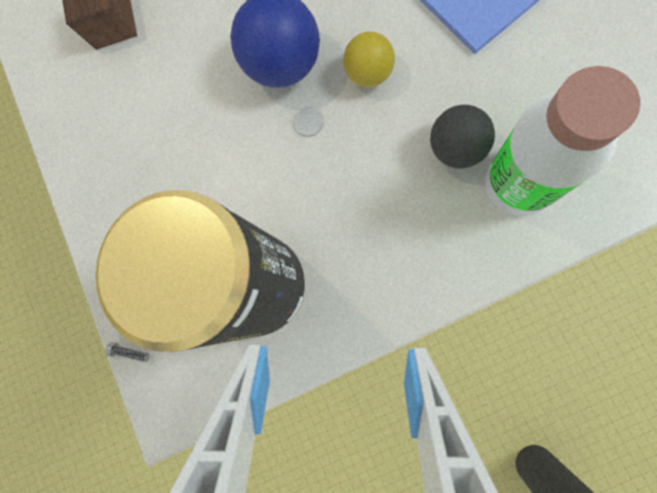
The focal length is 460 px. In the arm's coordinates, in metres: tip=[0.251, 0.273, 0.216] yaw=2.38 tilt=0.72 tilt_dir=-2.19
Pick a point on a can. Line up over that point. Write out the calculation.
Can: at (194, 274)
Going straight down, the gripper lands at: (366, 338)
Gap right in the image ≈ -0.060 m
Gap up in the image ≈ 0.030 m
Image right, in the arm's axes = (cos(yaw), sin(yaw)) = (cos(2.38), sin(2.38)) = (-0.724, 0.690)
Image up, in the arm's axes = (-sin(yaw), cos(yaw)) = (-0.690, -0.724)
Move = gap right × image right + gap up × image up = -0.060 × (-0.724, 0.690) + 0.030 × (-0.690, -0.724) = (0.023, -0.063) m
Goal = tip + move = (0.251, 0.273) + (0.023, -0.063) = (0.274, 0.210) m
Distance to move = √(0.023² + (-0.063)²) = 0.067 m
Lined up before moving (within 0.02 m)? 0.067 ≥ 0.02, so no
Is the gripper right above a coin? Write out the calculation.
Coin: at (308, 121)
Going straight down, the gripper lands at: (366, 338)
Gap right in the image ≈ -0.040 m
Gap up in the image ≈ 0.142 m
Image right, in the arm's axes = (cos(yaw), sin(yaw)) = (cos(2.38), sin(2.38)) = (-0.724, 0.690)
Image up, in the arm's axes = (-sin(yaw), cos(yaw)) = (-0.690, -0.724)
Move = gap right × image right + gap up × image up = -0.040 × (-0.724, 0.690) + 0.142 × (-0.690, -0.724) = (-0.069, -0.130) m
Goal = tip + move = (0.251, 0.273) + (-0.069, -0.130) = (0.182, 0.143) m
Distance to move = √((-0.069)² + (-0.130)²) = 0.147 m
Lined up (within 0.02 m)? 0.147 ≥ 0.02, so no
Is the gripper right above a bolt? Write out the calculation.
Bolt: at (125, 352)
Going straight down, the gripper lands at: (366, 338)
Gap right in the image ≈ -0.157 m
Gap up in the image ≈ -0.013 m
Image right, in the arm's axes = (cos(yaw), sin(yaw)) = (cos(2.38), sin(2.38)) = (-0.724, 0.690)
Image up, in the arm's axes = (-sin(yaw), cos(yaw)) = (-0.690, -0.724)
Move = gap right × image right + gap up × image up = -0.157 × (-0.724, 0.690) + (-0.013) × (-0.690, -0.724) = (0.123, -0.099) m
Goal = tip + move = (0.251, 0.273) + (0.123, -0.099) = (0.374, 0.174) m
Distance to move = √(0.123² + (-0.099)²) = 0.158 m
Lined up (within 0.02 m)? 0.158 ≥ 0.02, so no
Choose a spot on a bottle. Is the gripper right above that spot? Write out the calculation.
Bottle: at (563, 140)
Going straight down, the gripper lands at: (366, 338)
Gap right in the image ≈ 0.086 m
Gap up in the image ≈ 0.087 m
Image right, in the arm's axes = (cos(yaw), sin(yaw)) = (cos(2.38), sin(2.38)) = (-0.724, 0.690)
Image up, in the arm's axes = (-sin(yaw), cos(yaw)) = (-0.690, -0.724)
Move = gap right × image right + gap up × image up = 0.086 × (-0.724, 0.690) + 0.087 × (-0.690, -0.724) = (-0.122, -0.004) m
Goal = tip + move = (0.251, 0.273) + (-0.122, -0.004) = (0.129, 0.269) m
Distance to move = √((-0.122)² + (-0.004)²) = 0.122 m
Lined up (within 0.02 m)? 0.122 ≥ 0.02, so no
